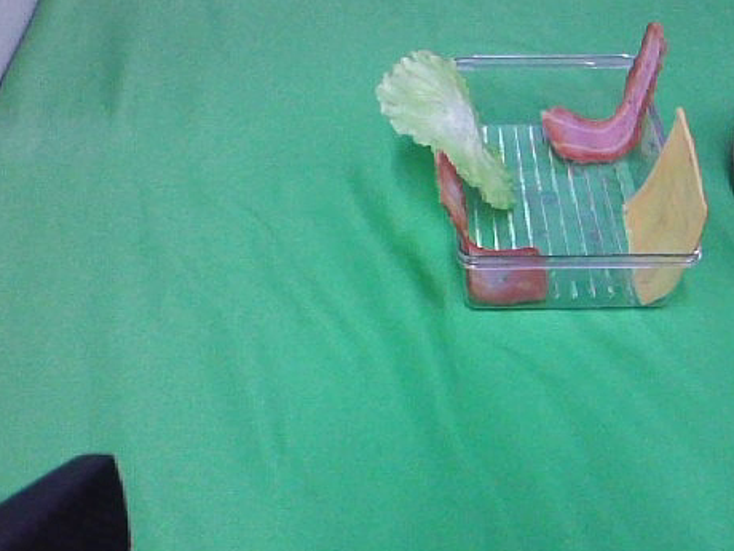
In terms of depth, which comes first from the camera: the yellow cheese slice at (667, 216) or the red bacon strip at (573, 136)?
yellow cheese slice
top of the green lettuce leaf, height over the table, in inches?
2.6
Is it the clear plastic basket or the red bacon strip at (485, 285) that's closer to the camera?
red bacon strip
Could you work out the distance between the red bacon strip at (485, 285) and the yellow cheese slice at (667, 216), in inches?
4.6
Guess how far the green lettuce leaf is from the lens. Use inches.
19.2
